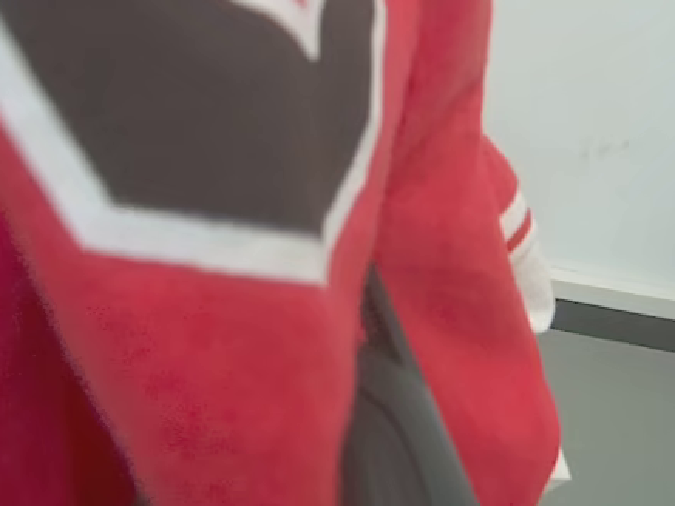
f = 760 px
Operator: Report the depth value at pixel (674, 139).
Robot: 21.8 inches
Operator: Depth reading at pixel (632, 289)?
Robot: 26.0 inches
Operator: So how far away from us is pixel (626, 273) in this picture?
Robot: 25.6 inches
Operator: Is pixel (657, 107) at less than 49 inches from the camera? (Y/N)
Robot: Y
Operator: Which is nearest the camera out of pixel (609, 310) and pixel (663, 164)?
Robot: pixel (663, 164)
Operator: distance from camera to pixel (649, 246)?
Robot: 24.5 inches
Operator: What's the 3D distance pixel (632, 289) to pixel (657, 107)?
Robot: 7.2 inches
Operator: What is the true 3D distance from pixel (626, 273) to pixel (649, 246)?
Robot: 1.5 inches
